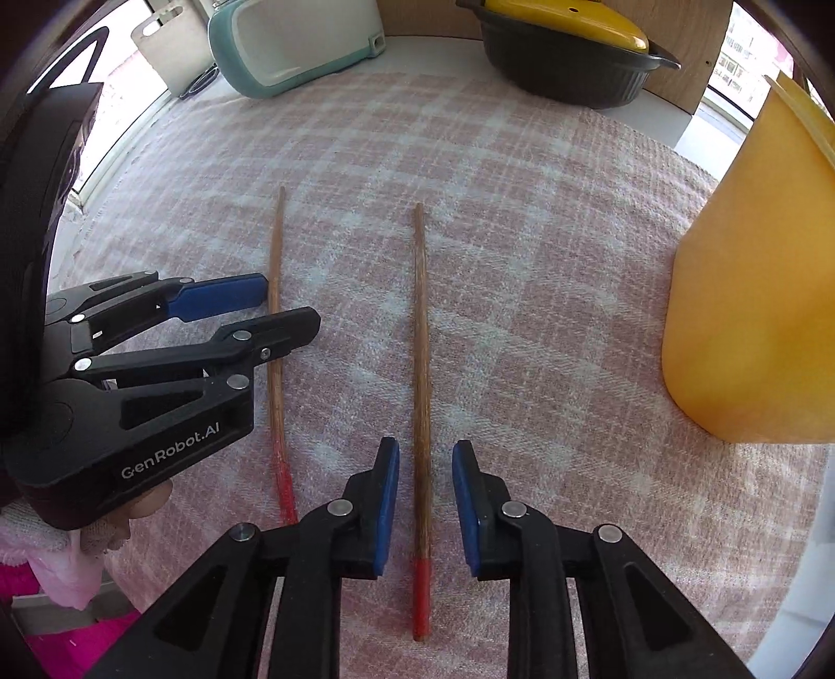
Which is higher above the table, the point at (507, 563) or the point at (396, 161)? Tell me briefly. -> The point at (507, 563) is higher.
